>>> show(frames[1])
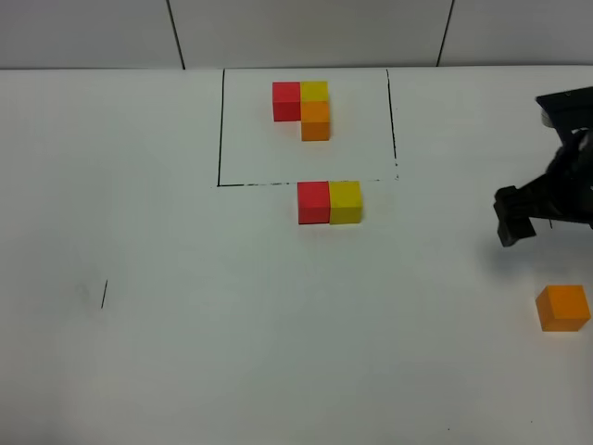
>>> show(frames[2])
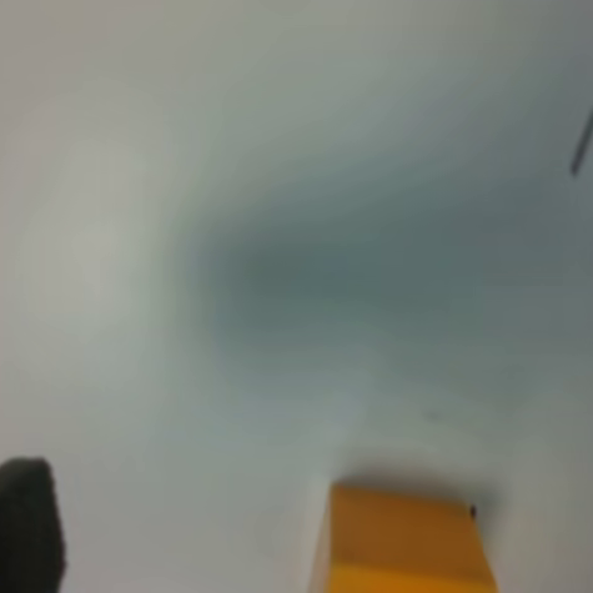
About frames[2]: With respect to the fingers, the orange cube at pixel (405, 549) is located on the right.
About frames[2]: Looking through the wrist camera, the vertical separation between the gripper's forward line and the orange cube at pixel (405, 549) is 5.6cm down.
